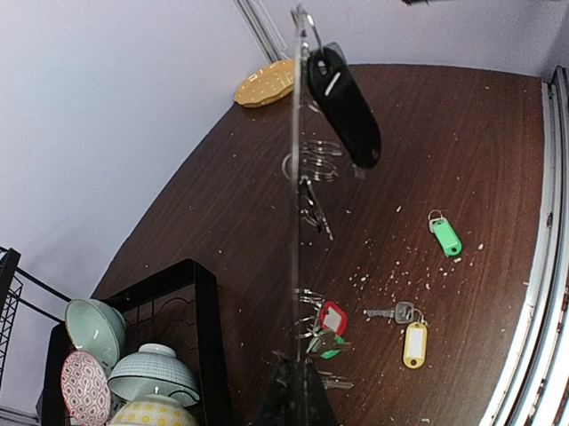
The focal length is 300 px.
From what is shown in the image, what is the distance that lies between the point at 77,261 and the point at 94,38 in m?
0.466

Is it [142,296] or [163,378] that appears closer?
[163,378]

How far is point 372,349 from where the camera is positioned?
28.8cm

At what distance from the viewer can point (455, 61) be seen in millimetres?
494

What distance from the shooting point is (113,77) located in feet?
1.614

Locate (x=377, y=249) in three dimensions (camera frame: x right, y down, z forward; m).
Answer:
(0.102, 0.034, 0.351)

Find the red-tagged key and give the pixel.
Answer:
(333, 316)

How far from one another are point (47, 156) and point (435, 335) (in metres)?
0.681

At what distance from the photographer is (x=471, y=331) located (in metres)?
0.252

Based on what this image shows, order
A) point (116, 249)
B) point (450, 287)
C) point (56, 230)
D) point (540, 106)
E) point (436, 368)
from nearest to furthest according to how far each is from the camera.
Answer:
point (436, 368) < point (450, 287) < point (540, 106) < point (56, 230) < point (116, 249)

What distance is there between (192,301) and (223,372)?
0.124 m

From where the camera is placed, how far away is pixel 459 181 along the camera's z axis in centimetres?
35.2

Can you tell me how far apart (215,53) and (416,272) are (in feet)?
2.239

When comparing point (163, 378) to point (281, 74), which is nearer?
point (163, 378)

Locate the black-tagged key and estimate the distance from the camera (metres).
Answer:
(342, 106), 0.086 metres

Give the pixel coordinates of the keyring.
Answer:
(311, 209)

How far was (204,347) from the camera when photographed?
0.302 meters

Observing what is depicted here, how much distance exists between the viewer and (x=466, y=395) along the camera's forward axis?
0.221 m

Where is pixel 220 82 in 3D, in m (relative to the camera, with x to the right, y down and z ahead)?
(-0.185, -0.357, 0.699)

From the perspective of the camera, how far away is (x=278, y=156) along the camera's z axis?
529 millimetres
